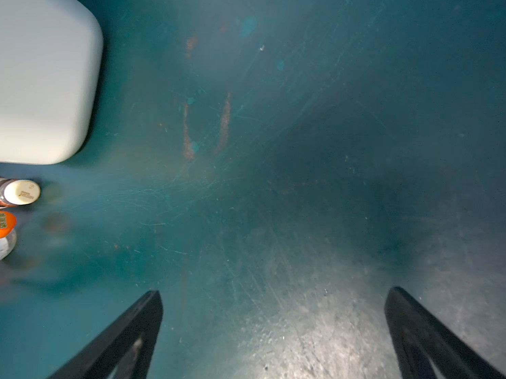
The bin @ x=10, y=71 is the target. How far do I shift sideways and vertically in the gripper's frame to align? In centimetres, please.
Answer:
left: 24.1 cm, up: 6.8 cm
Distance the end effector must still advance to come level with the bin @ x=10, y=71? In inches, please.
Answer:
6.8 in
